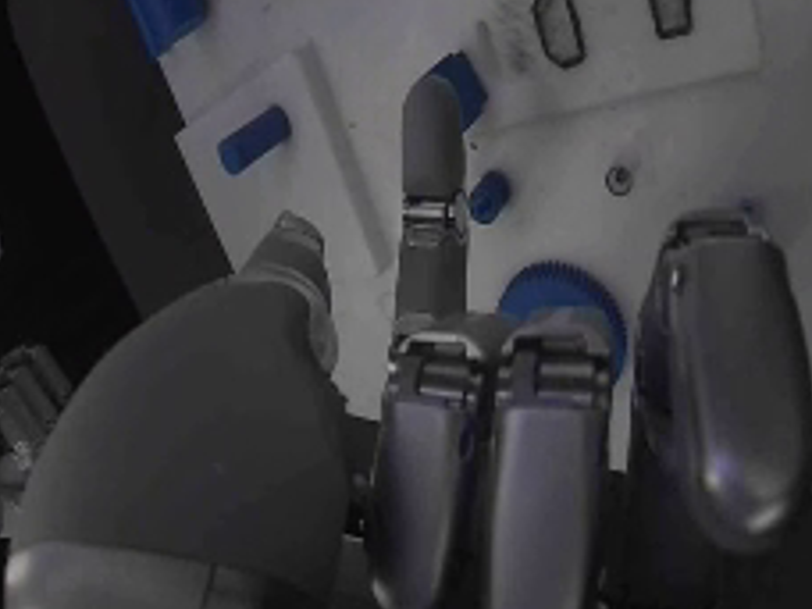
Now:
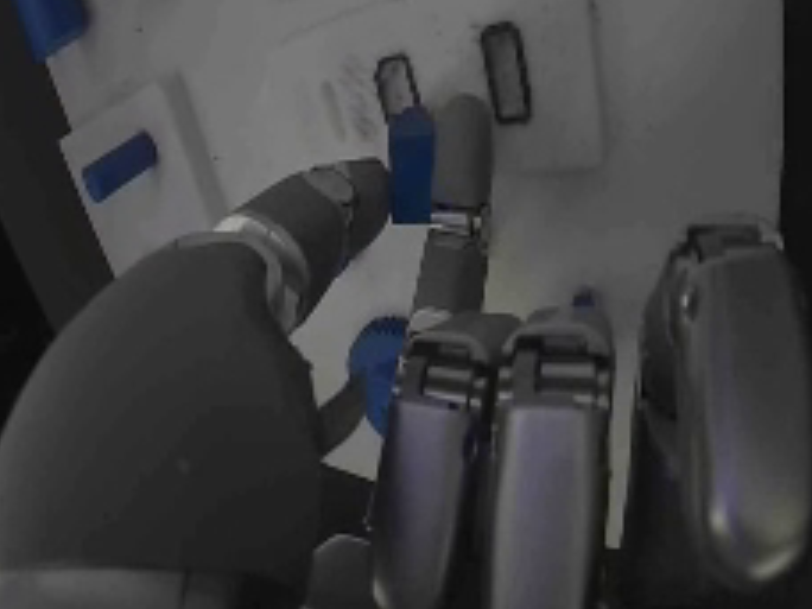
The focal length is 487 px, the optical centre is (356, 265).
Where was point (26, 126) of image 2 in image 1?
[127, 141]
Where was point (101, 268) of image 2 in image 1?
[216, 259]
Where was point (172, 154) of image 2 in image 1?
[307, 123]
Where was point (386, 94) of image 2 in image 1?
[543, 25]
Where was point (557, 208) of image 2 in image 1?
[716, 125]
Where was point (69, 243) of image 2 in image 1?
[179, 250]
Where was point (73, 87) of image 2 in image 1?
[189, 80]
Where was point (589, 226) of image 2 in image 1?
[747, 139]
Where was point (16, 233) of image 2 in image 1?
[118, 249]
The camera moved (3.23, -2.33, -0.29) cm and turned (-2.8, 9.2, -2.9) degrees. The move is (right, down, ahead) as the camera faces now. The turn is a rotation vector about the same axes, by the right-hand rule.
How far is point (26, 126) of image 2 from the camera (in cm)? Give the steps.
Same point in image 1: (127, 141)
Lens distortion: too large to triangulate
Estimated depth ≈ 32.7 cm
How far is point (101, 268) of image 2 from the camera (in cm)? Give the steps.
Same point in image 1: (216, 259)
Lens distortion: too large to triangulate
Estimated depth ≈ 35.5 cm
